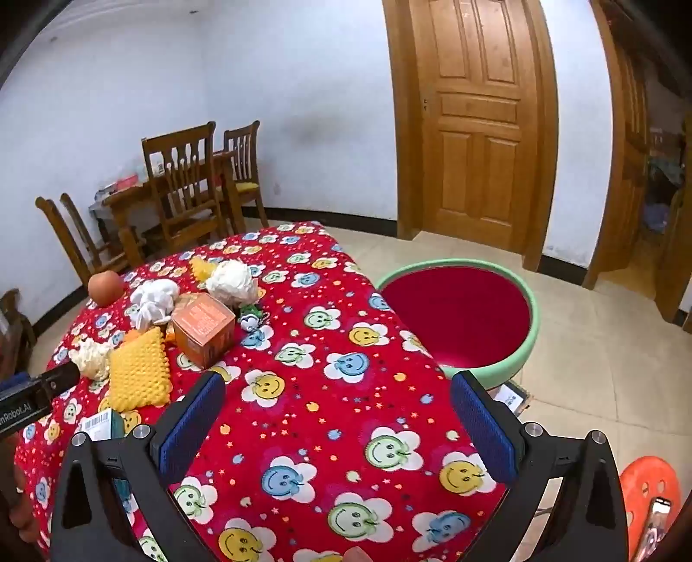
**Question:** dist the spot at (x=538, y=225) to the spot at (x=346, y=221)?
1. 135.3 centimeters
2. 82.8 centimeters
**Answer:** 1

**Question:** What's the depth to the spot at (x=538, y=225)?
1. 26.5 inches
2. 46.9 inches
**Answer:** 2

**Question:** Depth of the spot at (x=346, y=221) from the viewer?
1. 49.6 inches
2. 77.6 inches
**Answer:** 2

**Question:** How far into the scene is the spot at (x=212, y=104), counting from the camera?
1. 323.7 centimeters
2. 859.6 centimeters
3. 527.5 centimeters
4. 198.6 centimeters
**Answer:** 4

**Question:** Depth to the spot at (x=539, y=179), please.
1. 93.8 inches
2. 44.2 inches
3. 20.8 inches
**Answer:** 2

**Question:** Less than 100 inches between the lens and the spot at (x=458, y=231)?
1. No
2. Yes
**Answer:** 2

